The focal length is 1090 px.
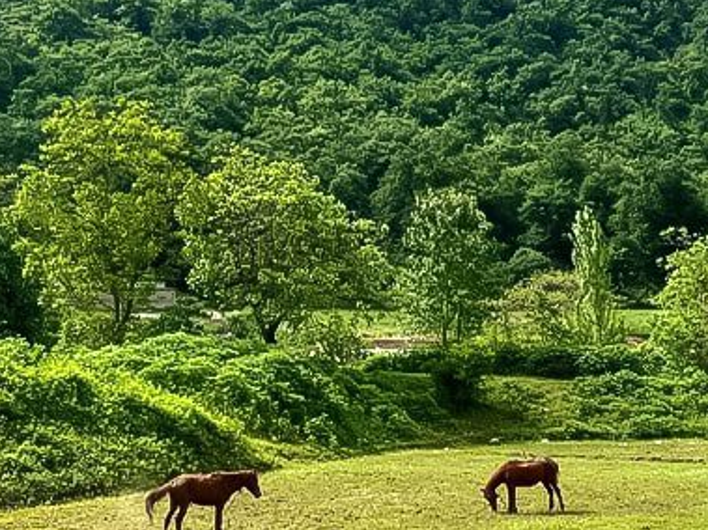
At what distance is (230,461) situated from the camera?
2381cm

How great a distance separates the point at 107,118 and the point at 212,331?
9.11 metres

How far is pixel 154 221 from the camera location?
36.7 meters

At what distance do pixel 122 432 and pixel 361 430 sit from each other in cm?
847

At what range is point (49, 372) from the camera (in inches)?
915

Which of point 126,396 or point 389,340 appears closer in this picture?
point 126,396

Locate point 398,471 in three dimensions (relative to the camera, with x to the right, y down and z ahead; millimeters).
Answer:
(974, 4475, 23509)

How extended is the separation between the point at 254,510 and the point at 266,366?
10.7m

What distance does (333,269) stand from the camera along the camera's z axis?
3695cm

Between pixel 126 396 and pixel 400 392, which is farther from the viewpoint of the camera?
pixel 400 392

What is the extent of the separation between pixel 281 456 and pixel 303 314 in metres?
12.2

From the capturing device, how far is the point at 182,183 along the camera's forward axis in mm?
37568

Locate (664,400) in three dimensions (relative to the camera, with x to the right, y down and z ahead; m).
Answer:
(10.06, 4.39, 34.79)

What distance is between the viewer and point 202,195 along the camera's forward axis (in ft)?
120

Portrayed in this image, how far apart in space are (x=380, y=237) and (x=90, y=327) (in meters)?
11.9

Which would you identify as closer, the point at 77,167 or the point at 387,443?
the point at 387,443

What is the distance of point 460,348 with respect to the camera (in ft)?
116

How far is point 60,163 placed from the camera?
36.7 meters

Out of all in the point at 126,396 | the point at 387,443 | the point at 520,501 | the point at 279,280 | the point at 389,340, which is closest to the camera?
the point at 520,501

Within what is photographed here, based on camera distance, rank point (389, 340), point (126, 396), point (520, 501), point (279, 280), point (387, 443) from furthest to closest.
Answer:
point (389, 340)
point (279, 280)
point (387, 443)
point (126, 396)
point (520, 501)

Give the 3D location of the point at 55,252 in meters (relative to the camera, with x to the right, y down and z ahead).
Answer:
(-9.53, -0.37, 35.49)

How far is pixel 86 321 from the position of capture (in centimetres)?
3740

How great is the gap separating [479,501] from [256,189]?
63.9 ft
